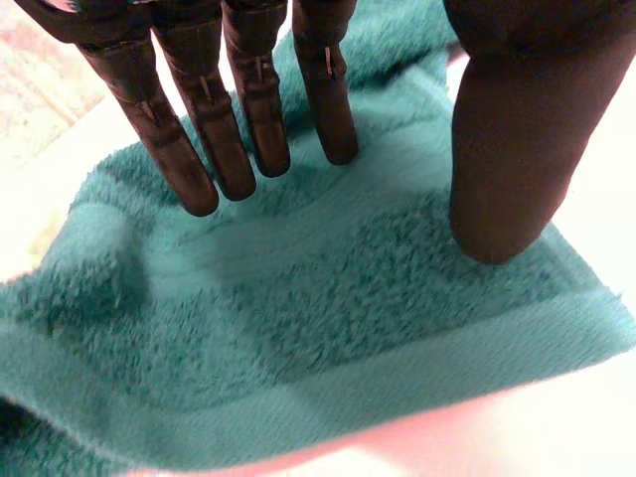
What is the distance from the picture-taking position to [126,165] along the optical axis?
6.99 inches

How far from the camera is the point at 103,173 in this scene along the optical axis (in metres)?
0.176

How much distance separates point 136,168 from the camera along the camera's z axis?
0.177m
